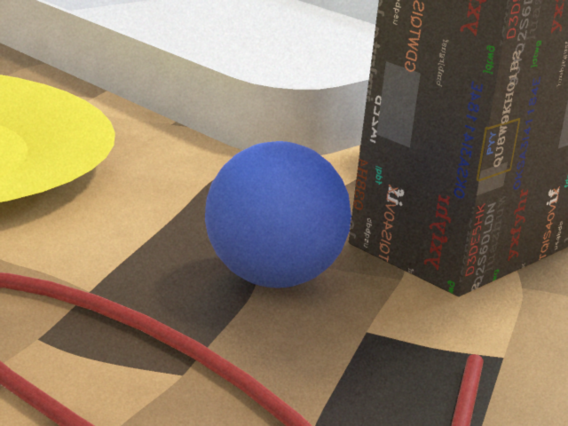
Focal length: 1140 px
<question>How far is the ball @ (278, 214) from where the picture was taken?
[A] 9.4 inches [B] 16.3 inches [C] 3.1 inches [D] 5.4 inches</question>
<answer>B</answer>
<question>how far is it pixel (461, 226) to the ball @ (278, 214)
[A] 3.1 inches [B] 2.1 inches [C] 1.4 inches</question>
<answer>A</answer>
<question>When you look at this photo, can you tell me which of the two, pixel (166, 121) or pixel (427, 309), is positioned farther away from the camera that took it?
[A] pixel (427, 309) [B] pixel (166, 121)</question>
<answer>B</answer>
